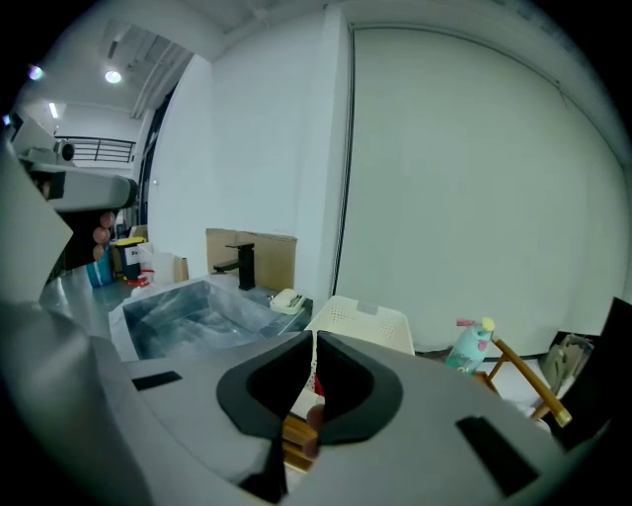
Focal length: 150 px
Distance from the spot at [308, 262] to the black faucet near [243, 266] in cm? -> ~23 cm
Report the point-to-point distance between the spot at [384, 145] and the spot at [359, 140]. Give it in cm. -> ~12 cm
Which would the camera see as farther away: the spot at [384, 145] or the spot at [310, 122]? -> the spot at [384, 145]
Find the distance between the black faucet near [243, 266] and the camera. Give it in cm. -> ~50 cm
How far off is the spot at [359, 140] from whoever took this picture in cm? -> ~57 cm
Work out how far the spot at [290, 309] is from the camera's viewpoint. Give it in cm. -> ~41 cm
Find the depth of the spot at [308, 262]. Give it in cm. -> ~53 cm
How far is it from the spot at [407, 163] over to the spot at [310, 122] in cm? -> ~43 cm
